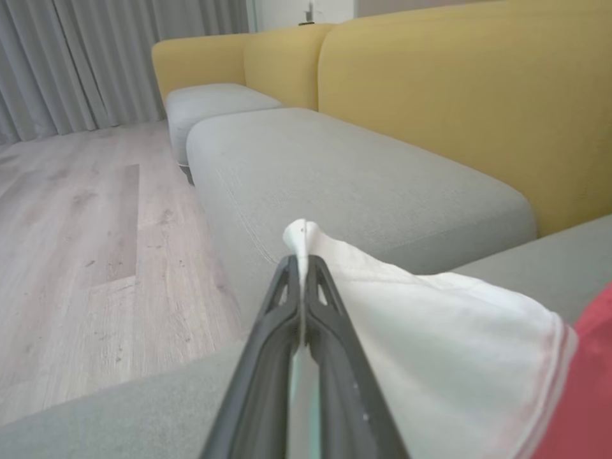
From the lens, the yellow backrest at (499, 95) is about 26.2 in away.
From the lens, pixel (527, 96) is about 24.2 in away.
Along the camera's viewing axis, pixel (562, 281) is 13.1 in out.
